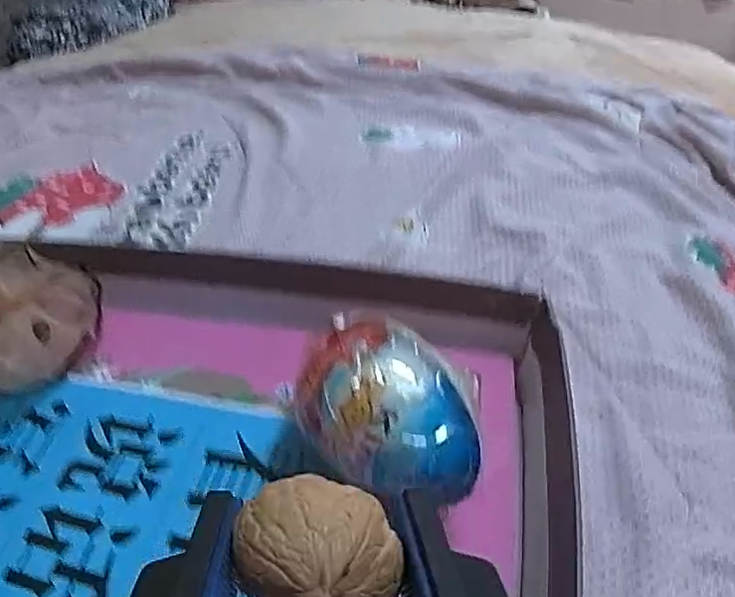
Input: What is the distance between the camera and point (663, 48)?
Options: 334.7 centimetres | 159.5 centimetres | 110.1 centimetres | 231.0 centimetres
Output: 110.1 centimetres
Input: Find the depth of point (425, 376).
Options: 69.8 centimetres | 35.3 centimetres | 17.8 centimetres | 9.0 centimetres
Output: 17.8 centimetres
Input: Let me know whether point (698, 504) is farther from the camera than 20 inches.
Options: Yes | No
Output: No
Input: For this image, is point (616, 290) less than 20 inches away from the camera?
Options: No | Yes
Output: Yes
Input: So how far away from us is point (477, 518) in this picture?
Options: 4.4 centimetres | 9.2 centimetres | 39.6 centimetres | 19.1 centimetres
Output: 19.1 centimetres
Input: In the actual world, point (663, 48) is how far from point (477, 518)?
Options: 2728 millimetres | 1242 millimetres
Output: 1242 millimetres
